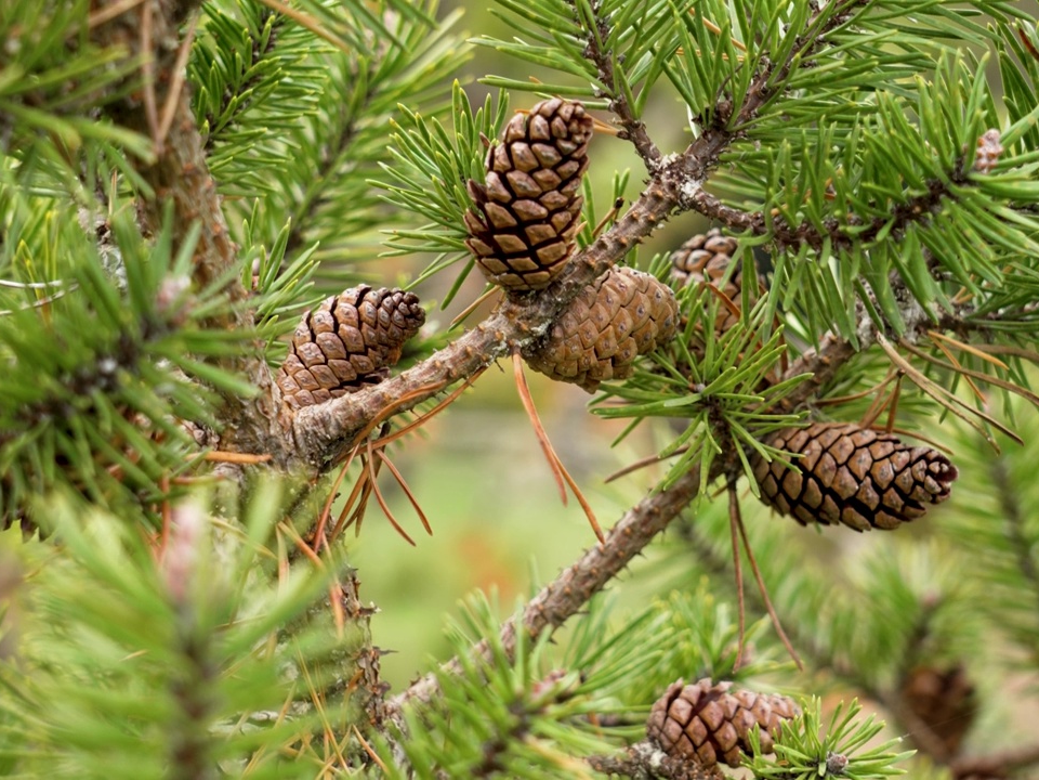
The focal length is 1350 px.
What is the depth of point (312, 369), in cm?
30.7
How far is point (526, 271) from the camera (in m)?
0.285
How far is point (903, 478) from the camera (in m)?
0.306
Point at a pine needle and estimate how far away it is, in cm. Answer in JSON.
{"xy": [550, 452], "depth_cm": 29.5}
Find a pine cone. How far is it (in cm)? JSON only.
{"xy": [853, 478], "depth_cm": 30.9}
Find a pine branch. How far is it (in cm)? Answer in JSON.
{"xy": [625, 538], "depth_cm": 33.3}
